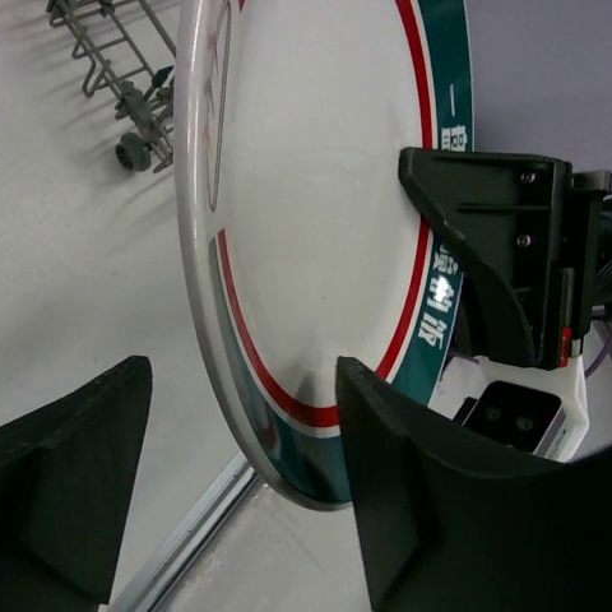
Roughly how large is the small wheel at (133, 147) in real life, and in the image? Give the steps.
Physical size: about 3.1 cm
Endpoints: (133, 133), (133, 170)
Apparent size = 170 - 133 = 37 px
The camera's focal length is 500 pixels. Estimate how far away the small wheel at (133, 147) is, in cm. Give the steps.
Distance from the camera = focal length * physical size / apparent size = 500 * 3.1 / 37 = 41.9 cm
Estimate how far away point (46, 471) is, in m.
0.077
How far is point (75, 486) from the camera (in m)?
0.089
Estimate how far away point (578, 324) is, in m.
0.237
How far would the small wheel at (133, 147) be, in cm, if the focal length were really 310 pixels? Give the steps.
Distance from the camera = focal length * physical size / apparent size = 310 * 3.1 / 37 = 26.0 cm
